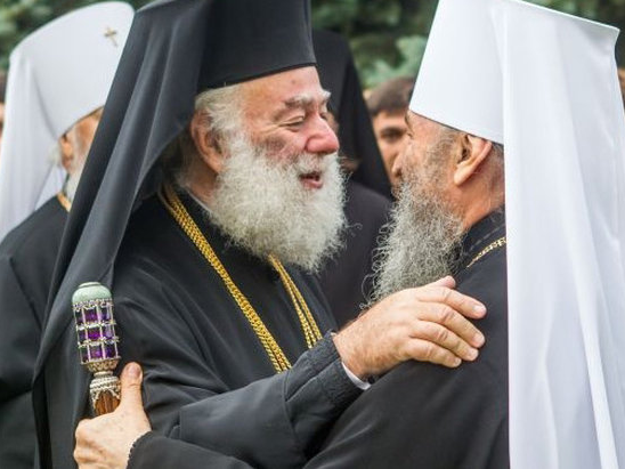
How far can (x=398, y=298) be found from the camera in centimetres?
374

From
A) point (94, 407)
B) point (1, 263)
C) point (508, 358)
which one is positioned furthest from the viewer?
point (1, 263)

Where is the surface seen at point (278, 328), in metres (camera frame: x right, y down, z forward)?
(-0.10, 0.27, 4.88)

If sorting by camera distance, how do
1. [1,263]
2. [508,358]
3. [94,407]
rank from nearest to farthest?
[508,358] → [94,407] → [1,263]

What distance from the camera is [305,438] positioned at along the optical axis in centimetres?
392

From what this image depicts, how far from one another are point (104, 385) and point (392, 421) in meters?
0.92

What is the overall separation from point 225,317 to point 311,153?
1.88ft

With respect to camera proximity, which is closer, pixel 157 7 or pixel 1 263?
pixel 157 7

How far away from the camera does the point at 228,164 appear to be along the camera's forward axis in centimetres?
487

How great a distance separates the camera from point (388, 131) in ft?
27.9

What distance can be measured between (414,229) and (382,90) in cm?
453

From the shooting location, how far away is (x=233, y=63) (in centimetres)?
485

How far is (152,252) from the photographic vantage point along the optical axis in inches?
183

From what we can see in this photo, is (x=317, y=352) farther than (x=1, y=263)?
No

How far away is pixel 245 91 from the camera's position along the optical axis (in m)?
4.87

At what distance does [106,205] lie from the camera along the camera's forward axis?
4414mm

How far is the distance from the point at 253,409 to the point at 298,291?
121cm

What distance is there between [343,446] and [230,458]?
386 mm

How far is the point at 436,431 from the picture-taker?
3.65 meters

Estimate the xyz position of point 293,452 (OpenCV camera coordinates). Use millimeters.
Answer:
(-44, 515, 3933)

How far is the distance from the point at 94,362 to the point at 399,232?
0.85 metres

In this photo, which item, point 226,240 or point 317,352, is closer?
point 317,352

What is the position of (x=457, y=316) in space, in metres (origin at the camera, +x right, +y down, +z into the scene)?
(0.32, 0.18, 3.64)
